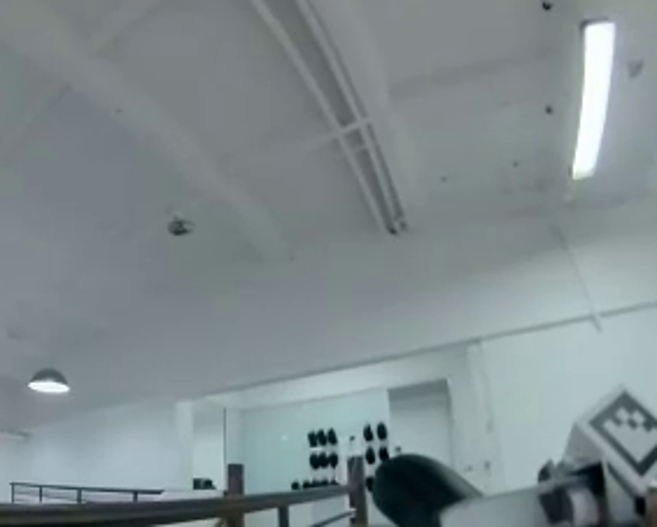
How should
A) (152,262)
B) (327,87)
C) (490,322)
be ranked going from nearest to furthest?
(327,87) → (490,322) → (152,262)

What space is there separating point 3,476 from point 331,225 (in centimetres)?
744.5

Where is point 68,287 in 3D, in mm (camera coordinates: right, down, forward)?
(-3322, 105, 3842)

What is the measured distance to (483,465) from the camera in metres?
4.025

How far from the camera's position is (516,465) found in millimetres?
2857

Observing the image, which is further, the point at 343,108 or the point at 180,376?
the point at 180,376

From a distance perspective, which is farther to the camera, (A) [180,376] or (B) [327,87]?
(A) [180,376]

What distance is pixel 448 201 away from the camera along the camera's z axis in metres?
3.961

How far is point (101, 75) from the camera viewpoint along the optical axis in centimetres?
219.7

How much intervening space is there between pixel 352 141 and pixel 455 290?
5.555 feet

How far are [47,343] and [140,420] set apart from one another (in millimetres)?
2264

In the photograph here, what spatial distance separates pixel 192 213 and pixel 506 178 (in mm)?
3134

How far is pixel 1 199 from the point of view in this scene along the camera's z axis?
8.503 feet

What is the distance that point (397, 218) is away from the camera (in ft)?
12.748

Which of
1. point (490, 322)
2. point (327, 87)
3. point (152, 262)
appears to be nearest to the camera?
point (327, 87)

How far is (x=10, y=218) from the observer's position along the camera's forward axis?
2778 millimetres

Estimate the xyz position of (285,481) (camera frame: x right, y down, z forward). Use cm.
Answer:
(-51.4, 337.8, 482.8)

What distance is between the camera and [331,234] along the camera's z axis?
4333mm

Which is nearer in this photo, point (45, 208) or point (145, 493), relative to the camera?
point (45, 208)

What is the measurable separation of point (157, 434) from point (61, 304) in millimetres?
2412

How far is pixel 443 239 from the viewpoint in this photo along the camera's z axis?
393.4 cm

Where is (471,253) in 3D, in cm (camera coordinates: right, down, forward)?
(144.3, -15.0, 378.3)

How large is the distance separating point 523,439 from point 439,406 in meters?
2.507
